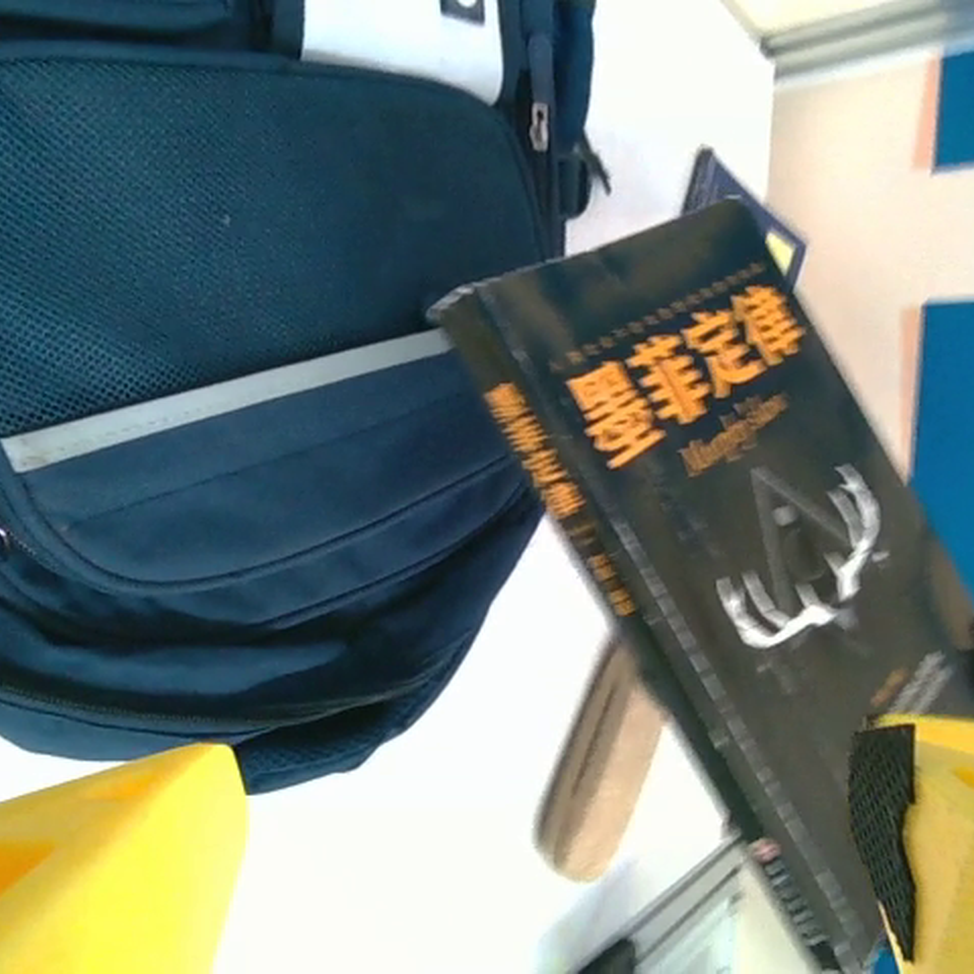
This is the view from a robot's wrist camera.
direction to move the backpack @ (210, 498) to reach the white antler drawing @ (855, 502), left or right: right
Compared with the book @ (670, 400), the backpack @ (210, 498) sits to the left in the photo.
